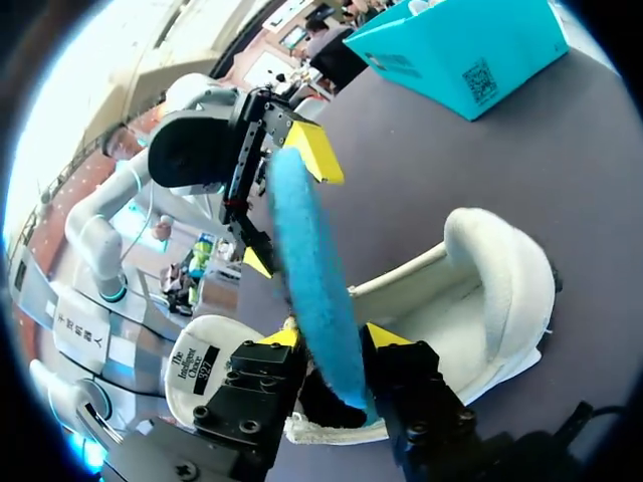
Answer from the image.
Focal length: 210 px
From where the picture was taken, the spot at [460, 355] is about 12.0 cm away.
Of the spot at [220, 263] and the spot at [236, 130], the one nearer the lens is the spot at [236, 130].
The spot at [331, 162] has a depth from the camera of 11.2 cm.
The depth of the spot at [450, 153] is 19.6 cm.
The estimated depth of the spot at [346, 150] from the camera is 38.3 cm.
The Euclidean distance from the spot at [331, 162] to the spot at [346, 150] measures 30.7 cm.
The picture puts the spot at [218, 304] at a depth of 180.0 cm.
